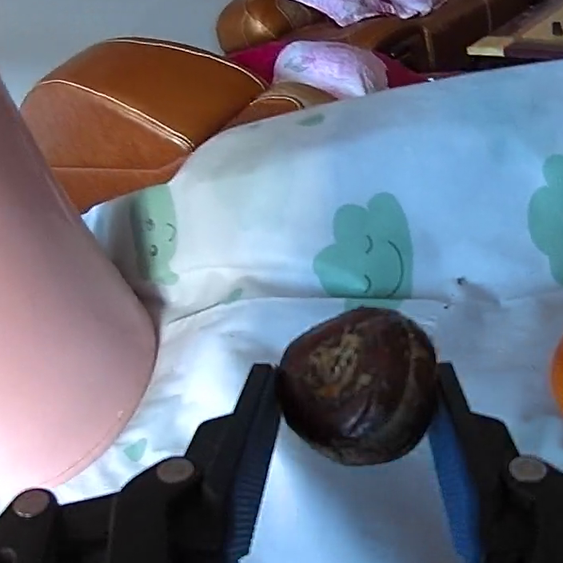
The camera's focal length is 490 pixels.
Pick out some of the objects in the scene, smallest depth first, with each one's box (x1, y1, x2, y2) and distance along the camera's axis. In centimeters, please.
brown leather sofa: [21, 38, 334, 212], 93.1 cm
pink and white pillow: [274, 41, 388, 100], 115.6 cm

